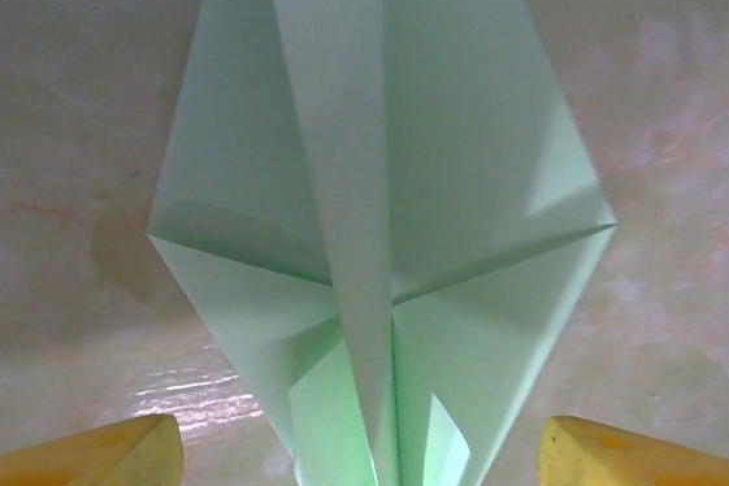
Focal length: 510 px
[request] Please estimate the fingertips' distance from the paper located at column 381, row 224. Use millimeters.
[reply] My estimate: 45 millimeters.
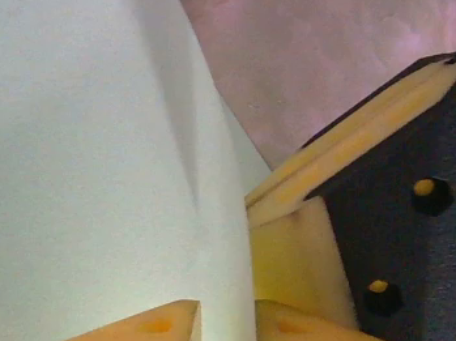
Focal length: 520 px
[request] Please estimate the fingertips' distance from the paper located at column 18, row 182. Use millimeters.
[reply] My estimate: 52 millimeters.
